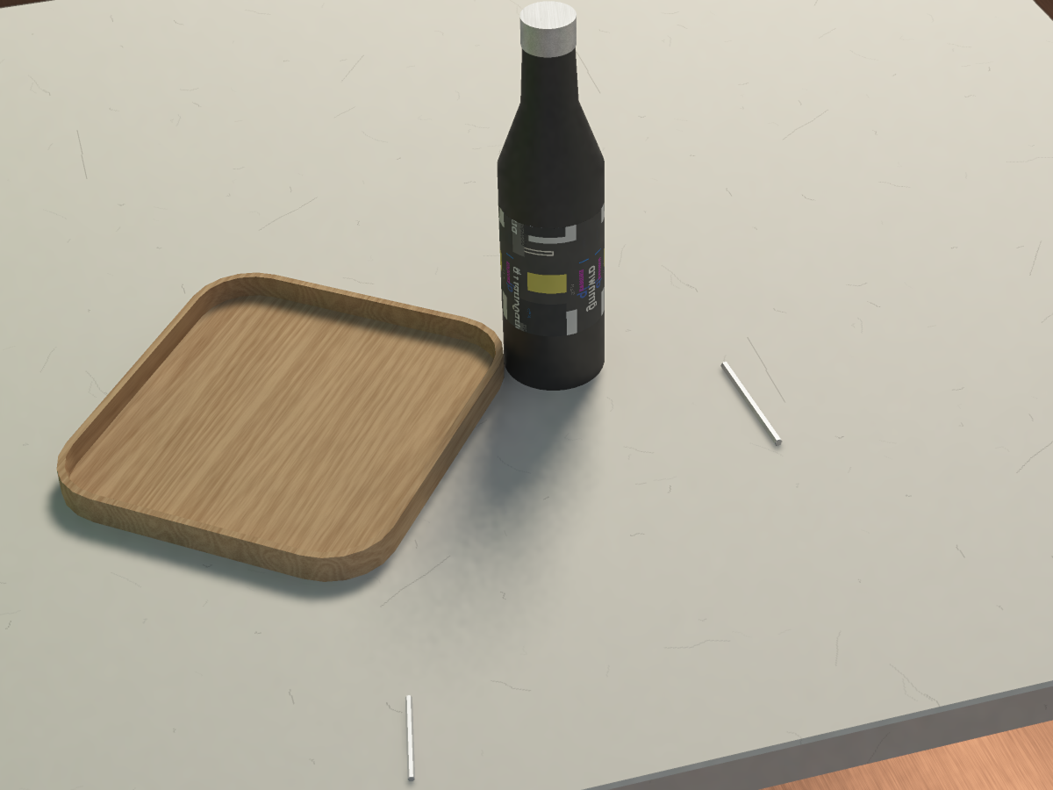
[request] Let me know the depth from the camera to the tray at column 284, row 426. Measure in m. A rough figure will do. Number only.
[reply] 1.2
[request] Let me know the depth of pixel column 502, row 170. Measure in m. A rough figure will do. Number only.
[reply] 1.2
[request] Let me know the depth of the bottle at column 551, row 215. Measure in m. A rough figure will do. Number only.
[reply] 1.2
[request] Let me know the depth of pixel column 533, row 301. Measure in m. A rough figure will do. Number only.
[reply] 1.2
